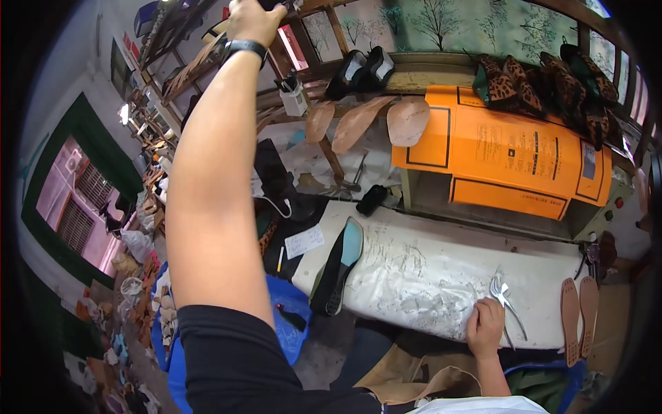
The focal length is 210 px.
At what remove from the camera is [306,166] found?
0.83 metres

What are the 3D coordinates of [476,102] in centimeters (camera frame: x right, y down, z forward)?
(26.8, -19.6, 32.1)

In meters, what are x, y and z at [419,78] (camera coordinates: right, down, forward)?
(0.196, -0.305, 0.435)

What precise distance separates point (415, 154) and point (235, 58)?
1.112 ft

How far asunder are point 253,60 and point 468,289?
59.9 centimetres

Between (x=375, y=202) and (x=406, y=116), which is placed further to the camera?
(x=375, y=202)

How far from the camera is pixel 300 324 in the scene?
1151 millimetres

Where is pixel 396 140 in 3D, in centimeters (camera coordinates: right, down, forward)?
(9.0, -9.8, 32.3)

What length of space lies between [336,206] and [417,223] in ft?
0.87

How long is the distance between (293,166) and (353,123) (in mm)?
522

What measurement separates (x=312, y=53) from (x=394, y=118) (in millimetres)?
520

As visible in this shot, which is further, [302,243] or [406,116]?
[302,243]

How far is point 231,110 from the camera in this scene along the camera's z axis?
0.18 metres

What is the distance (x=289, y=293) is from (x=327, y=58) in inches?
55.44

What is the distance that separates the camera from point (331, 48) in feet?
1.91

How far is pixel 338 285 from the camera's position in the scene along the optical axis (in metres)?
0.48

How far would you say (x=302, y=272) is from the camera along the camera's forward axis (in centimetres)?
57.8

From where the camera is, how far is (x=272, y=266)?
2.032ft

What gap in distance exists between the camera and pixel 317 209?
0.70 metres

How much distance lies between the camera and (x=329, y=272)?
485 millimetres
